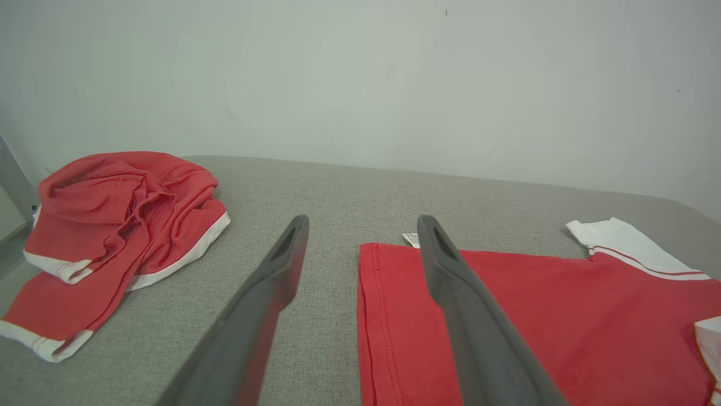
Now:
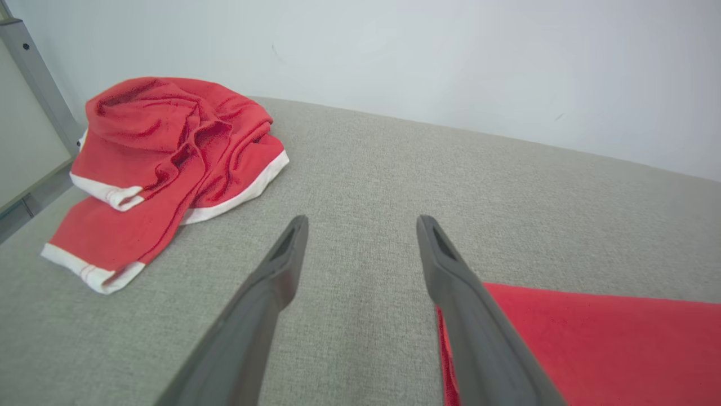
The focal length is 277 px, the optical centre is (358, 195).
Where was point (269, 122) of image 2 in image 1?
[213, 186]
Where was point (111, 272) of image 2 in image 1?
[61, 341]
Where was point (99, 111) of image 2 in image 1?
[51, 194]
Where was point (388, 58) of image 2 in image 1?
[333, 111]
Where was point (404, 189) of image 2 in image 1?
[337, 236]
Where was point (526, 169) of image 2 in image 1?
[451, 206]
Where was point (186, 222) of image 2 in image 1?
[131, 288]
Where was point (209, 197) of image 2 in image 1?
[153, 264]
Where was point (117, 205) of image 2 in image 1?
[67, 279]
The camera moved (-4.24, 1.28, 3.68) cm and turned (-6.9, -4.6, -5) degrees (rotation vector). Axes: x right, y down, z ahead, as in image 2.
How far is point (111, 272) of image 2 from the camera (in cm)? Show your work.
Same point in image 1: (61, 341)
Lens distortion: too large to triangulate
Depth by eye ≈ 15.7 cm
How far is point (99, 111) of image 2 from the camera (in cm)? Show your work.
Same point in image 1: (51, 194)
Lens distortion: too large to triangulate
Depth by eye ≈ 20.3 cm
